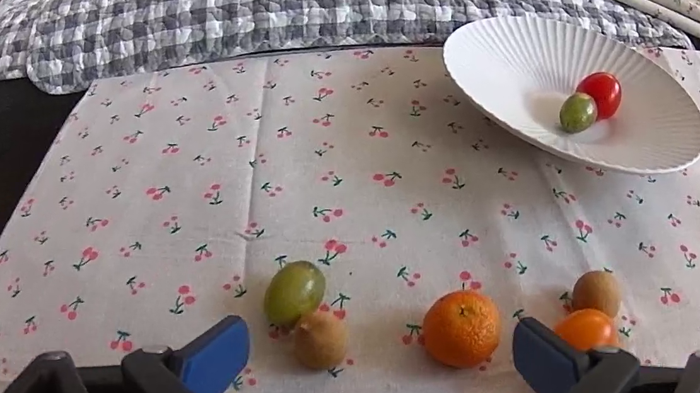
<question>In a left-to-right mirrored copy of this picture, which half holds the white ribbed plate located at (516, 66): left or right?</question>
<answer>left</answer>
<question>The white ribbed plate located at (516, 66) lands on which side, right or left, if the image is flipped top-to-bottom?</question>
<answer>right</answer>
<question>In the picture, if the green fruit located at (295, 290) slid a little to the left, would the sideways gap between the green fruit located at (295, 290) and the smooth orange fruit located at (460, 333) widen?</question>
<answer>yes</answer>
